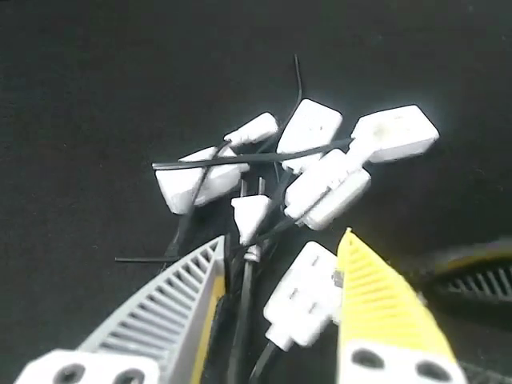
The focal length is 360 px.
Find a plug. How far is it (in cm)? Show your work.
Pixel: (262, 127)
Edges: (247, 123), (256, 141)
Apparent size = sqrt((256 - 247)^2 + (141 - 123)^2) = 20 px
True size: about 1.4 cm
Depth = focal length * true size / apparent size = 360 * 1.4 / 20 = 25.2 cm
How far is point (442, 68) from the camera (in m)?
0.304
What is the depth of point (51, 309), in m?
0.206
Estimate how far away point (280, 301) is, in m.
0.192
